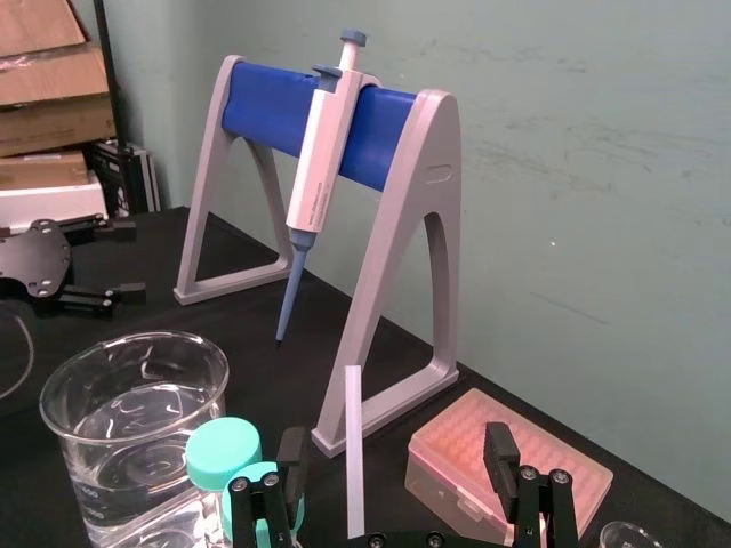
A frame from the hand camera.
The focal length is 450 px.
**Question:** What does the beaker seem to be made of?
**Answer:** It seems to be made of clear glass.

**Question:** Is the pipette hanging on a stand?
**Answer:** Yes, the pipette is hanging on a stand.

**Question:** What distance separates the spot at pixel <390, 222> from the camera?
**Answer:** 307 mm

**Question:** Nearer to camera: the spot at <353, 450>, or the spot at pixel <286, 260>?
**Answer:** The spot at <353, 450>

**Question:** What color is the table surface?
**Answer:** The table surface is black.

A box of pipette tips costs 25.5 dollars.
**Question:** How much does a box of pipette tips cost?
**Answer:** 25.5 dollars

